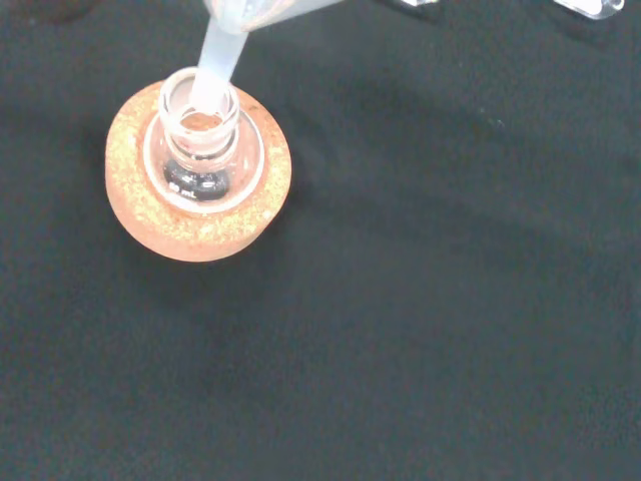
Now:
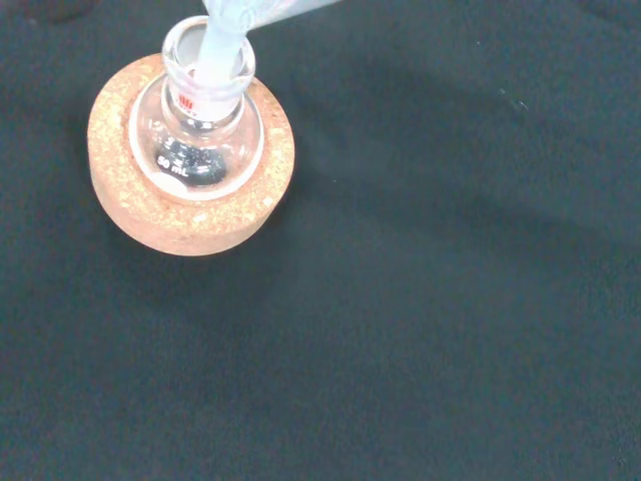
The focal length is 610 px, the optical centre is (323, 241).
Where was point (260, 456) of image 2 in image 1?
[258, 442]
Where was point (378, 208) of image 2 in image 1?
[365, 218]
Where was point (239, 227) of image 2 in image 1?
[241, 238]
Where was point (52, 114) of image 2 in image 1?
[70, 131]
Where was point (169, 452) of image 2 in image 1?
[176, 438]
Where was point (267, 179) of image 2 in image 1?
[267, 194]
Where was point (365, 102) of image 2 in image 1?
[355, 120]
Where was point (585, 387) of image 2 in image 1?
[550, 382]
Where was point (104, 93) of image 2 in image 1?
[120, 116]
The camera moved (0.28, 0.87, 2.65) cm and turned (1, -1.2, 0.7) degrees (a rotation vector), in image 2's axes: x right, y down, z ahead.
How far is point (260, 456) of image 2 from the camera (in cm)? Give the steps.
Same point in image 1: (258, 442)
Lens distortion: small
Corrected for the turn = (258, 442) rotated by (-1, 1.2, -0.7) degrees = (273, 454)
Parallax in x = 273 - 260 = 13 px
Pixels from centre = 273 - 323 = -50 px
Depth = (focal length × move right - pixels from centre × move ahead) / parallax = (610 × 0.28 - (-50) × 2.65) / 13 = (170.8 - (-132.5)) / 13 = 303.3 / 13 = 23.3 cm
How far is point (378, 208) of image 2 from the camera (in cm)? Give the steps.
Same point in image 1: (365, 218)
Lens distortion: small
Corrected for the turn = (365, 218) rotated by (-1, 1.2, -0.7) degrees = (378, 228)
Parallax in y = 228 - 208 = 20 px
Pixels from centre = 228 - 241 = -13 px
Depth = (focal length × move down - pixels from centre × move ahead) / parallax = (610 × 0.87 - (-13) × 2.65) / 20 = (530.7 - (-34.45)) / 20 = 565.15 / 20 = 28.3 cm
